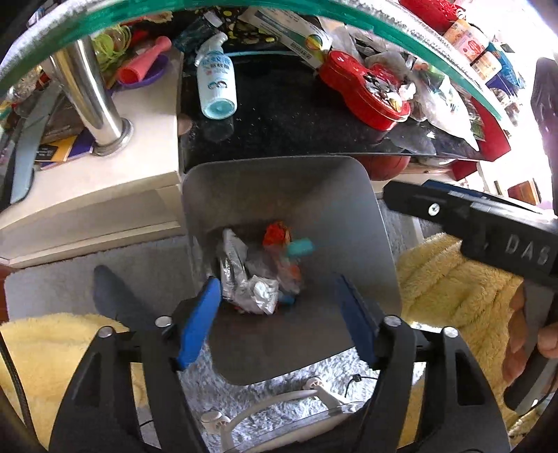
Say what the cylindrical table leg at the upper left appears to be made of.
It appears to be made of shiny metal.

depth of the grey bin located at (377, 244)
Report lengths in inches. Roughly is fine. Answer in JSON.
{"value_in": 8}

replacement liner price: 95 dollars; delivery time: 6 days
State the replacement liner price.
The replacement liner price is 95 dollars.

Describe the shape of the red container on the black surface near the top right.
Heart-shaped

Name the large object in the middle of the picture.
It is a dark grey bin with a little rubbish inside.

